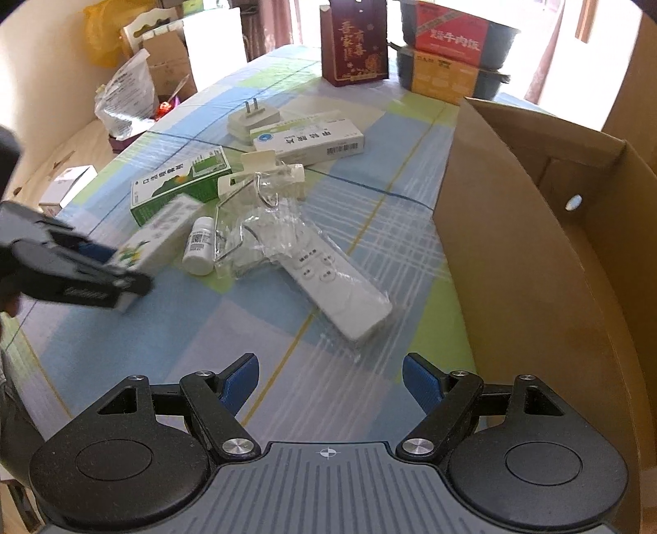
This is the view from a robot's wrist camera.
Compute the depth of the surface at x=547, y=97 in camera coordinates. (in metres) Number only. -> 0.86
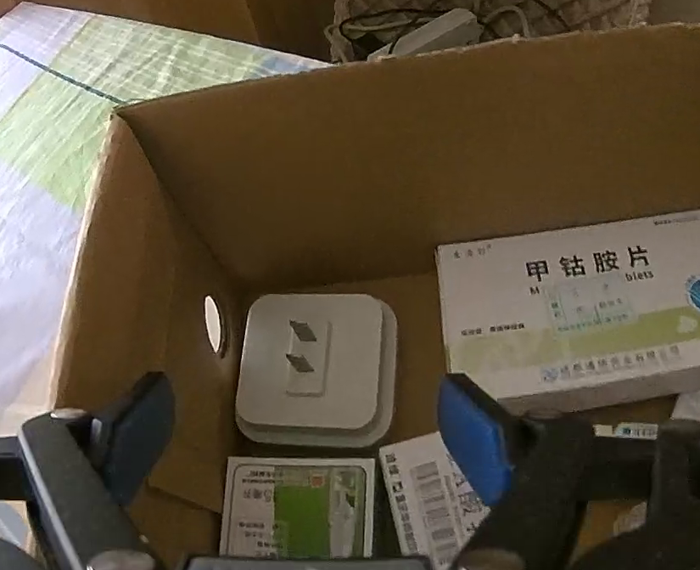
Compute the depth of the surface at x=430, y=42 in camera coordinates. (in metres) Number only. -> 0.71
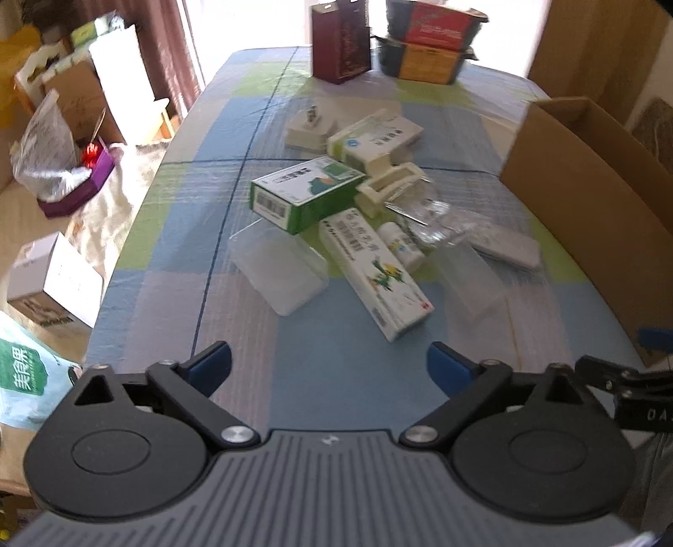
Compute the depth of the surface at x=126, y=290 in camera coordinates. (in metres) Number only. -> 0.27
